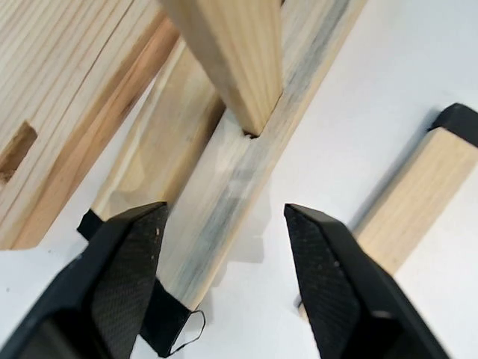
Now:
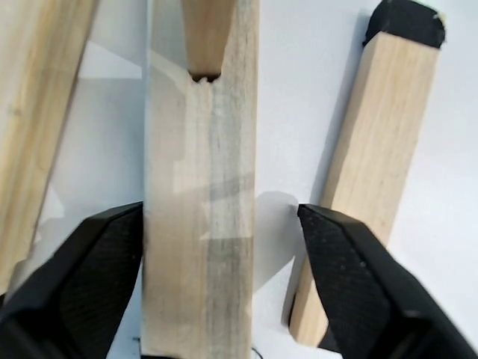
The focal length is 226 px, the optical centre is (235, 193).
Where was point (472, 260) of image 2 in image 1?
out of view
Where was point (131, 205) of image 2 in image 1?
on the gripper
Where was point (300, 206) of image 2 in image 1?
on the gripper
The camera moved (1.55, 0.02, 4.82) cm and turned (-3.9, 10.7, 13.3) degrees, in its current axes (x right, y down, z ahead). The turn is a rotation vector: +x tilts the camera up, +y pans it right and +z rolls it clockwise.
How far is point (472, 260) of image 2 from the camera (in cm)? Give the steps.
In image 1: out of view, so can't triangulate
Estimated depth: about 10.4 cm
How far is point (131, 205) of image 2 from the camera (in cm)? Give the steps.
In image 1: it moves with the camera, so can't triangulate
Estimated depth: about 8.8 cm
